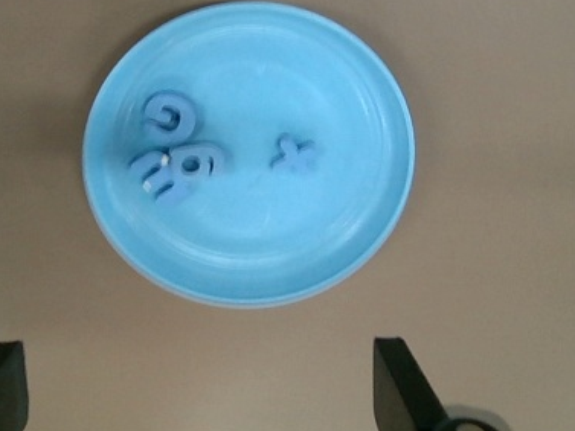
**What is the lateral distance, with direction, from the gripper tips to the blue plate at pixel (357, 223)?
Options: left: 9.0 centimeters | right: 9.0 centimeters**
right: 9.0 centimeters

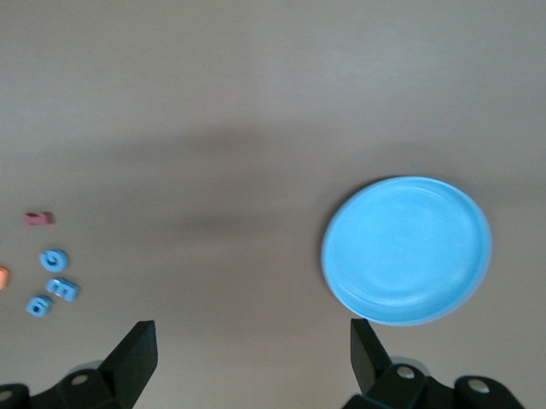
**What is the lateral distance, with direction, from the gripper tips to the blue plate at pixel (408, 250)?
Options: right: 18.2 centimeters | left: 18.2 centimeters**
right: 18.2 centimeters

